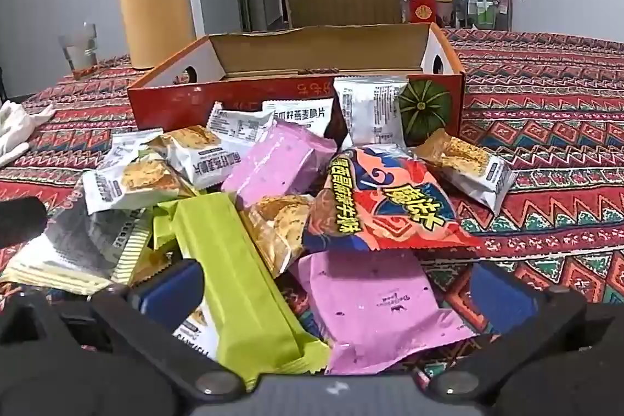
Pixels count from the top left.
### Sanity check: how long is the oat crisp packet at 482,175 really (cm)? Answer in a sentence.
Measured end to end, the oat crisp packet at 482,175 is approximately 7.6cm.

### From where this photo was taken, how far away is the oat crisp packet at 482,175 (cm)? Answer in a sentence.
The scene depth at the oat crisp packet at 482,175 is 28.8cm.

### Checking: how far is the green packet at 262,338 from my camera right now (cm)? Answer in a sentence.
The camera sees the green packet at 262,338 at a depth of 18.2cm.

